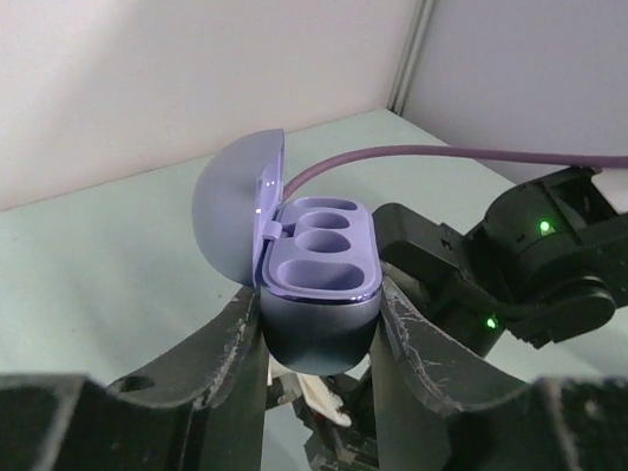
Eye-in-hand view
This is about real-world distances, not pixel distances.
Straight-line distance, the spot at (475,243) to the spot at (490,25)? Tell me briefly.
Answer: About 70.5 cm, straight-line.
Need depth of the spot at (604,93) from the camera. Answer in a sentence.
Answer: Its depth is about 78.0 cm.
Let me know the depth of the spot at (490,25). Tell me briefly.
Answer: Somewhere near 87.5 cm.
